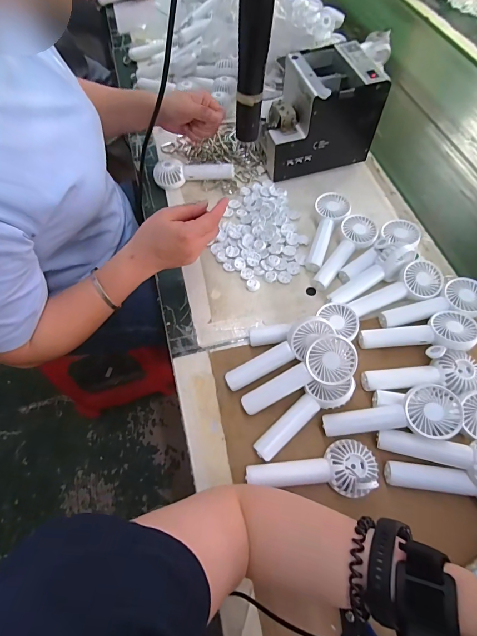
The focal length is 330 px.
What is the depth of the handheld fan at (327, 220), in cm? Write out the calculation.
Edge pixels: (342, 195), (305, 267)
Real size ≈ 12.8 cm
Size in pixels = √((342 - 305)² + (267 - 195)²) = 81 px
Distance from the camera = focal length · real size / size in pixels = 330 · 12.8 / 81 = 52.1 cm
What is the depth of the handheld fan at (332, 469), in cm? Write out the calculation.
Edge pixels: (247, 466), (379, 485)
Real size ≈ 14.5 cm
Size in pixels = √((379 - 247)² + (485 - 466)²) = 133 px
Distance from the camera = focal length · real size / size in pixels = 330 · 14.5 / 133 = 36.0 cm
